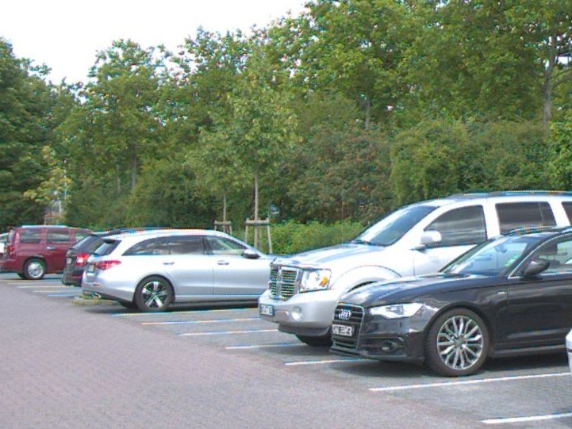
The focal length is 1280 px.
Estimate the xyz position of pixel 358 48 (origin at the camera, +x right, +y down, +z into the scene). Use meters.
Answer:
(3.25, -7.09, 57.64)

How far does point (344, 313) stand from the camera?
13.5 meters

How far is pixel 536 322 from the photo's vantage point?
1312 cm

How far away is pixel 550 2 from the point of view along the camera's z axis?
40.9 m

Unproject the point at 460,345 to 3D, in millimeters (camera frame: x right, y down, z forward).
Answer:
(1758, 1257, 12825)

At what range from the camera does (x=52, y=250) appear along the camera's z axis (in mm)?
39965

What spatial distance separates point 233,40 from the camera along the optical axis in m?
71.8

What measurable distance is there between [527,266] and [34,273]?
28.4m

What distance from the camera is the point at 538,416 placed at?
10119 millimetres

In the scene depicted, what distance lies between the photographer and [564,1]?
40279 millimetres

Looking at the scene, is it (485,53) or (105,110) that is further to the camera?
(105,110)

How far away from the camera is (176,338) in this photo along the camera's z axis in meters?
18.9

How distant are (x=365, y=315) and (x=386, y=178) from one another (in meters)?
24.8

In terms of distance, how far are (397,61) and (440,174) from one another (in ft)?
82.6

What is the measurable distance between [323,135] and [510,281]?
2724cm

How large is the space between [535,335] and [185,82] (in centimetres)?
6017

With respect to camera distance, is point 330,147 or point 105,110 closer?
point 330,147

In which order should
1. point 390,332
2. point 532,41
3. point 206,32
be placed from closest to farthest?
point 390,332, point 532,41, point 206,32

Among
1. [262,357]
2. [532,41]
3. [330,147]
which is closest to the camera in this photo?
[262,357]

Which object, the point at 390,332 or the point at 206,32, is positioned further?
the point at 206,32

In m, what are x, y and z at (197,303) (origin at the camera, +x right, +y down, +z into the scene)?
(-1.61, 1.56, 24.13)

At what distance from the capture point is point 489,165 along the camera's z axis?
1235 inches

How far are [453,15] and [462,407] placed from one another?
109 feet
